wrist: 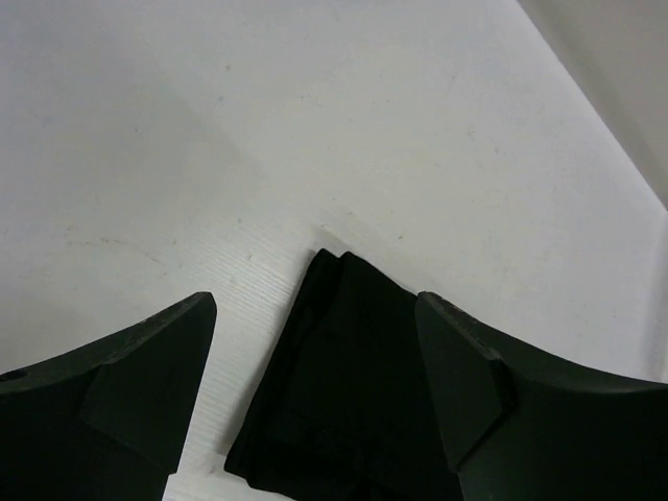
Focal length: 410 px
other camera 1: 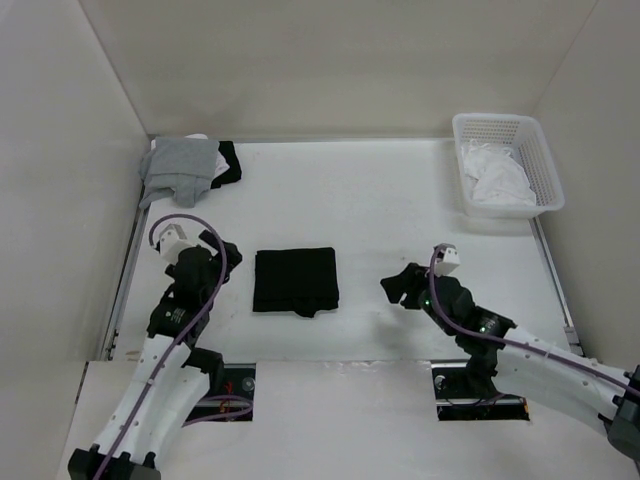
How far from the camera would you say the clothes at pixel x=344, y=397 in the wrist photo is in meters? The depth at the clothes at pixel x=344, y=397 in the wrist photo is 0.312 m.
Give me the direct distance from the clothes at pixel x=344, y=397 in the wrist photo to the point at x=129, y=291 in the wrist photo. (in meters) In the real scene, the clothes at pixel x=344, y=397 in the wrist photo and the point at x=129, y=291 in the wrist photo are separated by 0.173 m, point to point.
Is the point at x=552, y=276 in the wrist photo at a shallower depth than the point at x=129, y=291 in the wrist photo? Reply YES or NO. NO
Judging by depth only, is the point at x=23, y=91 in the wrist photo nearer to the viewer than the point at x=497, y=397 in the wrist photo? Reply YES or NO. NO
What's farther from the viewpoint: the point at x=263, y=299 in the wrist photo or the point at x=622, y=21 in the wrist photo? Of the point at x=263, y=299 in the wrist photo and the point at x=622, y=21 in the wrist photo, the one farther from the camera is the point at x=622, y=21 in the wrist photo.
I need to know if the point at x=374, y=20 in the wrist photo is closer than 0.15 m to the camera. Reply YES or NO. NO
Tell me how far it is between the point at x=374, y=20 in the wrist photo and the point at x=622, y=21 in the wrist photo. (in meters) A straight line from the point at x=374, y=20 in the wrist photo to the point at x=622, y=21 in the wrist photo would be 0.343 m long.
